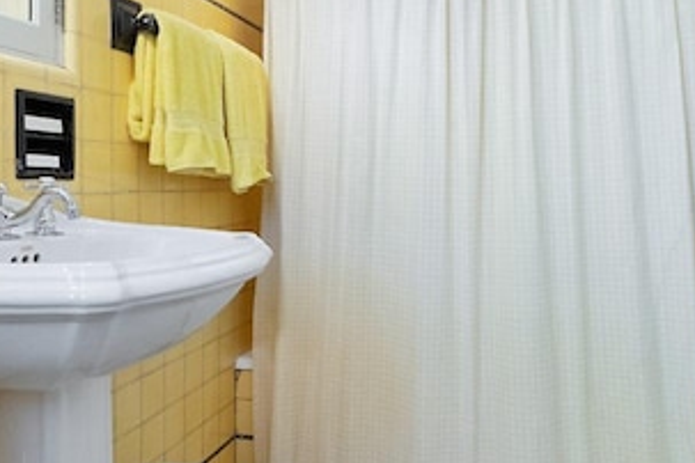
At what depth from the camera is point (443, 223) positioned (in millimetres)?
1753

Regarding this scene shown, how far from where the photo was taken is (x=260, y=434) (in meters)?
2.00

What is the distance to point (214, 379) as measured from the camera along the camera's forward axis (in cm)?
189

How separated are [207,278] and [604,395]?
4.26ft

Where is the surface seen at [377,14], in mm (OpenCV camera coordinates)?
(83, -605, 1765)

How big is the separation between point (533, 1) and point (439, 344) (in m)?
0.94

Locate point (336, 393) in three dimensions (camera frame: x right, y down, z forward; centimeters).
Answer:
(-3, 45, 188)

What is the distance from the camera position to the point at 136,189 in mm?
1502

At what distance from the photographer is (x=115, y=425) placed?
1.43 m

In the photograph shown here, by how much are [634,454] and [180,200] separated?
131 cm

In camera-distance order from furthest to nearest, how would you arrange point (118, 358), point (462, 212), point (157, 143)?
point (462, 212)
point (157, 143)
point (118, 358)

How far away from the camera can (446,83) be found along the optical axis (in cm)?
172

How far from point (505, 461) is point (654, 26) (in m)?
1.17

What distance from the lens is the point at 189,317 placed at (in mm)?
801

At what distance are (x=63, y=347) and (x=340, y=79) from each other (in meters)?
1.28

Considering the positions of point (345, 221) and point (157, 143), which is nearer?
point (157, 143)

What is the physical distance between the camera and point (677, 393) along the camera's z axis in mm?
1658

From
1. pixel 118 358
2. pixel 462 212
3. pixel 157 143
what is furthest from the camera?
pixel 462 212

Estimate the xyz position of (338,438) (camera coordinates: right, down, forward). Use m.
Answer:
(-0.03, 0.57, 1.89)

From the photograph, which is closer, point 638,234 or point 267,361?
point 638,234

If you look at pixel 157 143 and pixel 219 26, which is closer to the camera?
pixel 157 143

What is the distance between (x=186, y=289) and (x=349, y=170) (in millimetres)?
1122

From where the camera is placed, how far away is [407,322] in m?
1.79
